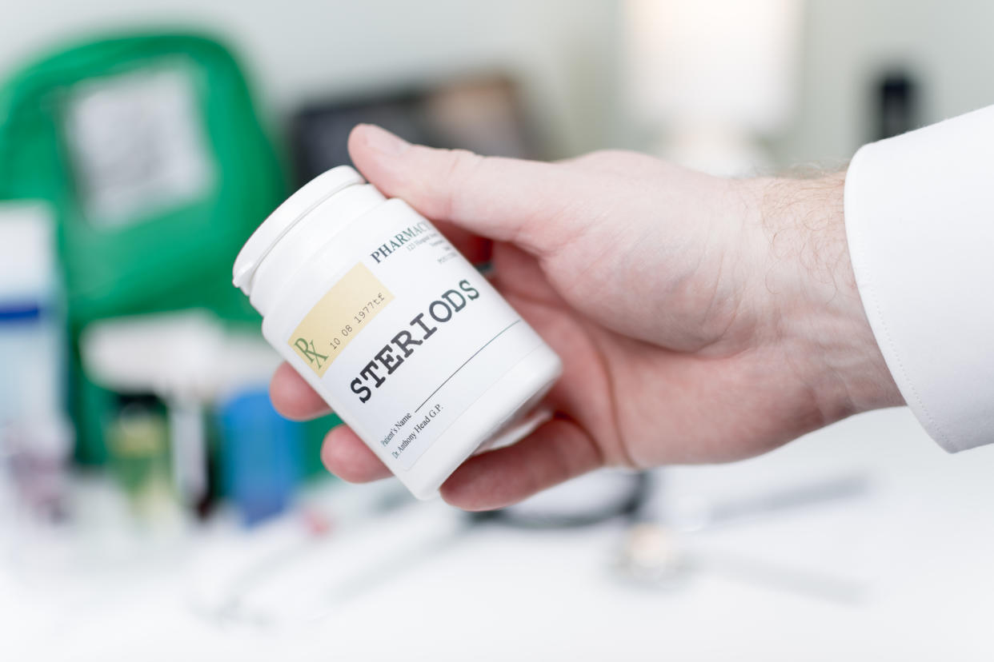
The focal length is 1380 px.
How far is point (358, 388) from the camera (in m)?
0.347
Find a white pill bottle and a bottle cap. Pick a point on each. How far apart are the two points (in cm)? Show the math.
White pill bottle: pixel (393, 327), depth ≈ 34.2 cm
Bottle cap: pixel (290, 219), depth ≈ 35.2 cm
Gap across the image ≈ 3.9 cm
Depth gap = 35.2 - 34.2 = 1.0 cm
Straight-line distance = √(gap across the image² + depth gap²) = √(3.9² + 1.0²) = 4.0 cm
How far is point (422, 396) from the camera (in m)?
0.343
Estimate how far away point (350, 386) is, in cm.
34.8
